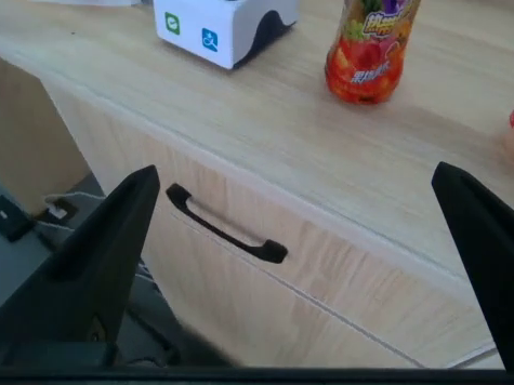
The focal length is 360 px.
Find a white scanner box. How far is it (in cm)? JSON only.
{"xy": [220, 22], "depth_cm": 29.8}
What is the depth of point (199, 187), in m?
0.317
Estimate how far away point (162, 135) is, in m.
0.297
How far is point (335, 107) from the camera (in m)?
0.315
